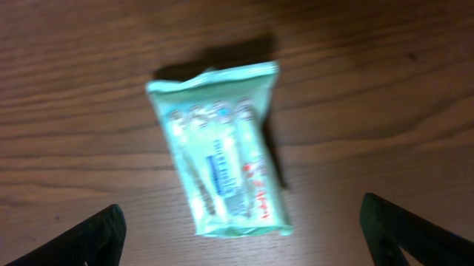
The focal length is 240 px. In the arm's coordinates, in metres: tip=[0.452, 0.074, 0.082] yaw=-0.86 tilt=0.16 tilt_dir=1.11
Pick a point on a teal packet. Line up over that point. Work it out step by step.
Teal packet: at (211, 107)
Spot straight below the gripper: (241, 159)
Offset right in the picture: about -0.019 m
Offset up in the picture: about 0.033 m
Picture right, in the arm's axes = (cos(yaw), sin(yaw)) = (cos(-0.86), sin(-0.86)) = (0.652, -0.758)
Picture up, in the arm's axes = (-sin(yaw), cos(yaw)) = (0.758, 0.652)
Move = offset right * picture right + offset up * picture up = -0.019 * (0.652, -0.758) + 0.033 * (0.758, 0.652) = (0.013, 0.036) m
Goal = tip + move = (0.452, 0.074) + (0.013, 0.036) = (0.465, 0.110) m
Length of the move = sqrt(0.013^2 + 0.036^2) = 0.038 m
Lined up before moving (within 0.02 m)? 0.038 >= 0.02, so no
